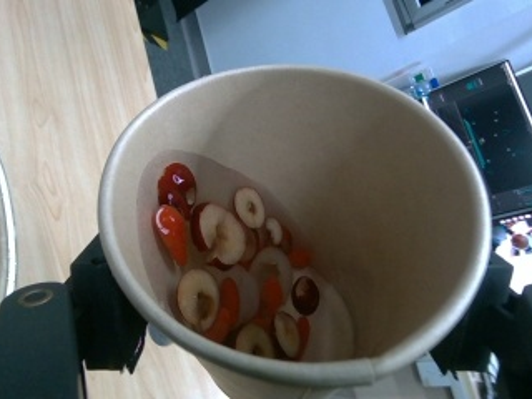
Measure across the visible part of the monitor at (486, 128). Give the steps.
Real span ≈ 60.0 cm
Edge pixels: (464, 76), (520, 208)
Span in the image = sqrt((520 - 464)^2 + (208 - 76)^2) = 143 px
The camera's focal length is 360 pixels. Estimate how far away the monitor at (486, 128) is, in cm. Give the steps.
Depth = focal length * real span / span in the image = 360 * 60.0 / 143 = 151.0 cm
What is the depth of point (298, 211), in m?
0.139
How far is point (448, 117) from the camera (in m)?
1.593
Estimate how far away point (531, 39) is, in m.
1.392
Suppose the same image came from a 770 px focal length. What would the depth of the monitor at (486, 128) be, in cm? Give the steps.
Depth = focal length * real span / span in the image = 770 * 60.0 / 143 = 323.1 cm
